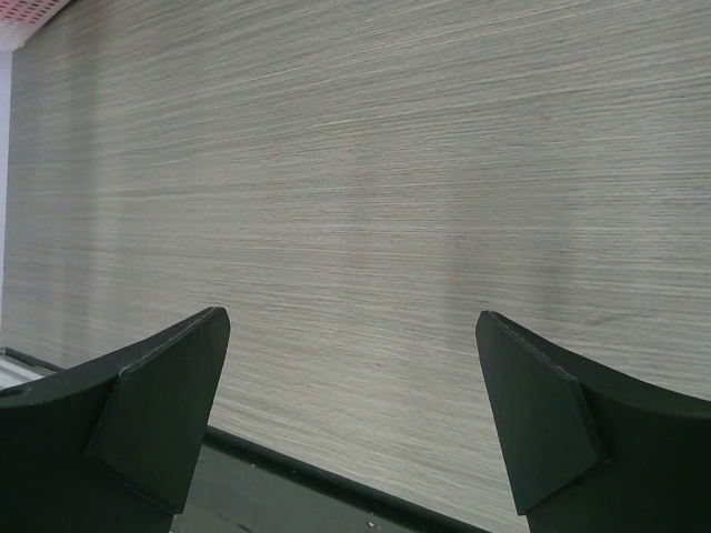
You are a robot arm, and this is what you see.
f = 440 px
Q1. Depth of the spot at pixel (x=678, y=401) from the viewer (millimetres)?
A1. 72

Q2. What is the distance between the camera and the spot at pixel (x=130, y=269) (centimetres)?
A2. 49.0

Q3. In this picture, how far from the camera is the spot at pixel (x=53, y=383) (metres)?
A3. 0.079

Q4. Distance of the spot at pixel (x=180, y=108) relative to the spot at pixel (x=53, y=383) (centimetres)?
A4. 43.2

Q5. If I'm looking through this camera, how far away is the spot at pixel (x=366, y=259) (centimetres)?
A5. 33.2

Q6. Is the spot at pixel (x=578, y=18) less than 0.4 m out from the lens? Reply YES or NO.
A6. YES

